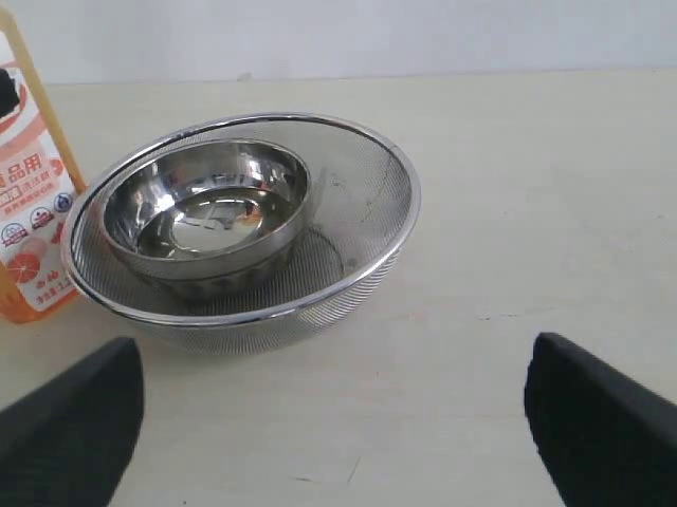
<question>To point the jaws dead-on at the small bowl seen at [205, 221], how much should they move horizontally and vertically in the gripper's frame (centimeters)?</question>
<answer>It's 9.0 cm left and 5.1 cm down.</answer>
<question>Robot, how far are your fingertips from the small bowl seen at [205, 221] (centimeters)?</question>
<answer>27.1 cm away.</answer>
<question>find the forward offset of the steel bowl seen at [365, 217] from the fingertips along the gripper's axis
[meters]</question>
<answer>The steel bowl seen at [365, 217]: 0.265 m.</answer>
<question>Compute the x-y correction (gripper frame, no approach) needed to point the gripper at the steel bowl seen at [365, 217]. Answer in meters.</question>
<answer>Move 0.025 m right and 0.054 m down.</answer>
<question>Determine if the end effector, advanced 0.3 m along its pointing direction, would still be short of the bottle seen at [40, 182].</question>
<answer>no</answer>
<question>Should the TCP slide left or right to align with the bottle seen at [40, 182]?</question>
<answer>That's left.</answer>
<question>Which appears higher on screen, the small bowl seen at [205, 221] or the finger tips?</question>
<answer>The small bowl seen at [205, 221] is higher in the photo.</answer>
